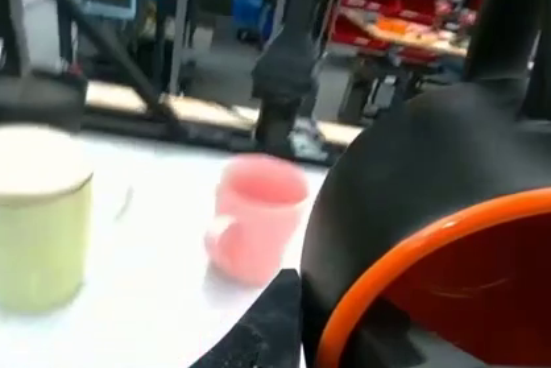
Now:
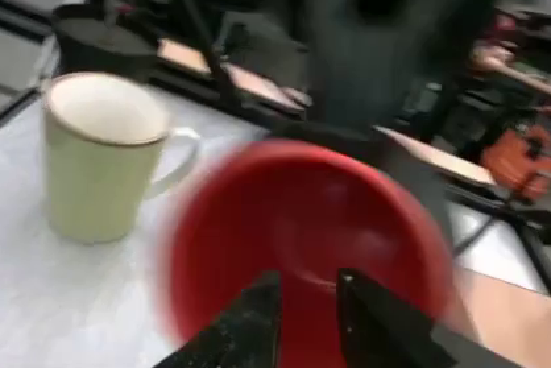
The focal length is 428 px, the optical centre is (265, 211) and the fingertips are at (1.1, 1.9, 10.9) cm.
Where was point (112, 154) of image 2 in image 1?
[35, 210]
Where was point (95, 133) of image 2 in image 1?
[9, 192]
